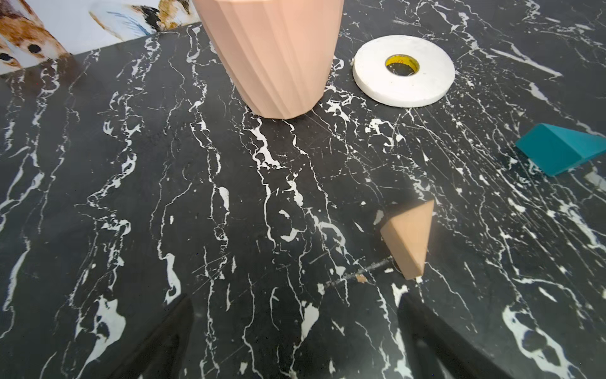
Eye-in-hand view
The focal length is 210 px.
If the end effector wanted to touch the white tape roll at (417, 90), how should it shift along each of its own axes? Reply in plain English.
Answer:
14.1 cm to the right, 6.8 cm up and 20.3 cm forward, relative to the hand.
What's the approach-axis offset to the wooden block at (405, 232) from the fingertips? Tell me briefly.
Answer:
Roughly 6.1 cm.
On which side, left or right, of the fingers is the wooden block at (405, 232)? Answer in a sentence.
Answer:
The answer is right.
